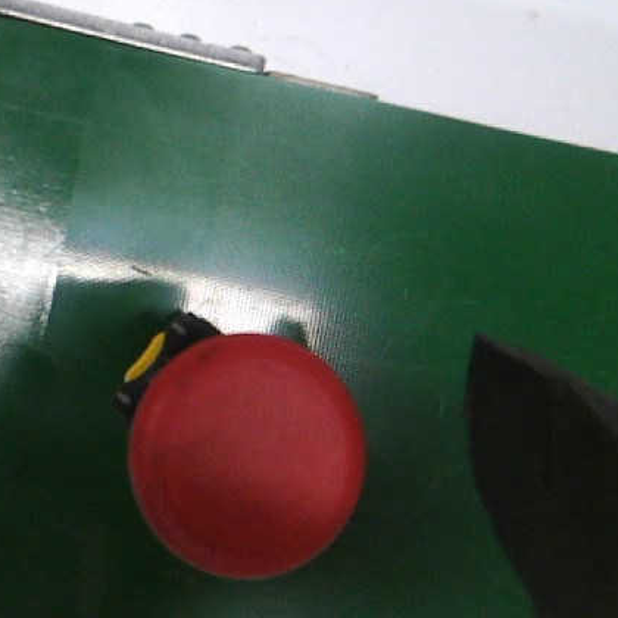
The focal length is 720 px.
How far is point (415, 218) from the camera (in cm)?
19.6
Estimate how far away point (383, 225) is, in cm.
19.5
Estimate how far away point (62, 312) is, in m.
0.18
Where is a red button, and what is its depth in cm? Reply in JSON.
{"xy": [249, 452], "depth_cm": 12.4}
